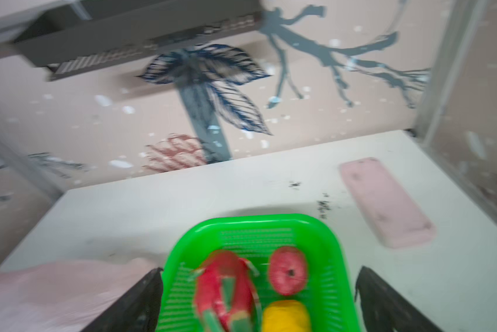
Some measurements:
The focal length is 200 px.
Measured from the fingertips in the gripper frame, the dragon fruit at (226, 297) lies 5 cm to the left, 18 cm down and 10 cm forward.
Measured left/right from the fingertips, the green basket at (253, 236) sits 1 cm to the left.
Compared with the jaws, the red round fruit at (288, 275) is off to the right.
